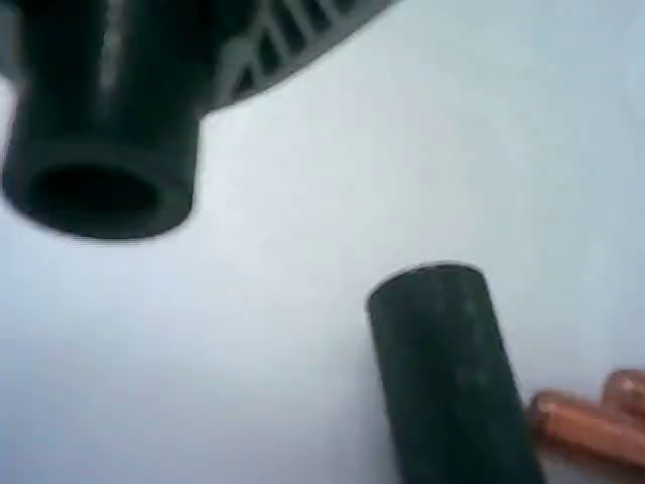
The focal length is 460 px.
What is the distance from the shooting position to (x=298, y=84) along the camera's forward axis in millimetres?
146

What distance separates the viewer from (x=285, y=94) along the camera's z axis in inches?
5.81
